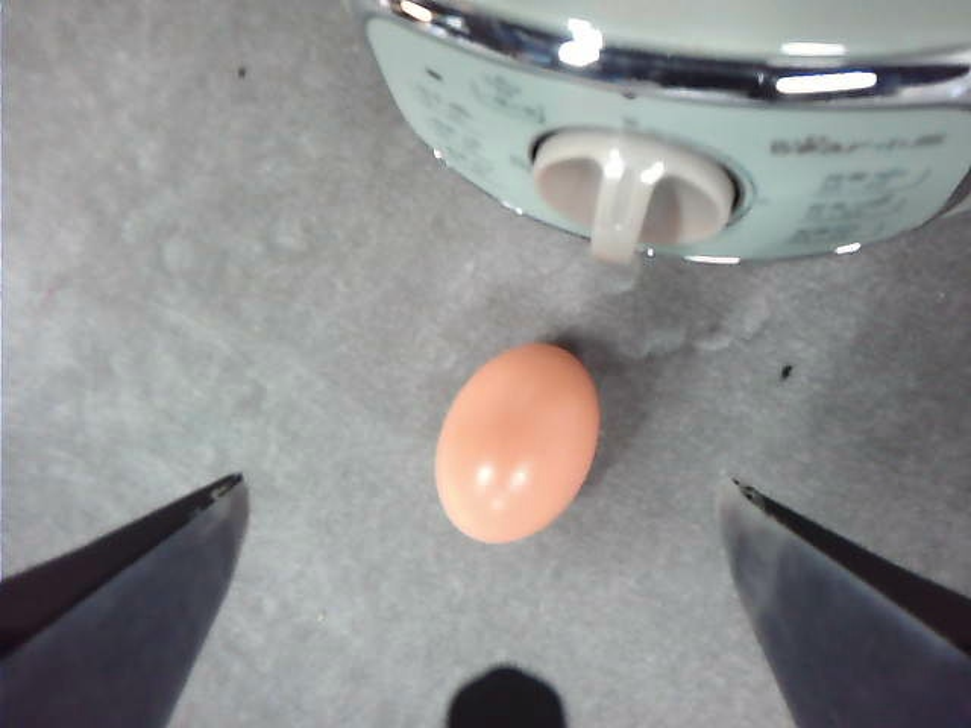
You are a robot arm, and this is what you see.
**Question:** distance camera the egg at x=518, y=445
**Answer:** Looks like 18.1cm.

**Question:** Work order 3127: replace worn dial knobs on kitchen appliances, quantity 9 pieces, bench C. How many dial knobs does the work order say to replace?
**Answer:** 9 pieces

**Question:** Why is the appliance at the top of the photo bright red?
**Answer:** It isn't red; it's pale green.

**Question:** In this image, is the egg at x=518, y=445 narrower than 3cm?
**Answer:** No

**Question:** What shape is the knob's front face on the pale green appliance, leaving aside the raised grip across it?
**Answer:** The knob's face is round.

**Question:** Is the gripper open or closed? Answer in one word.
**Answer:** Open

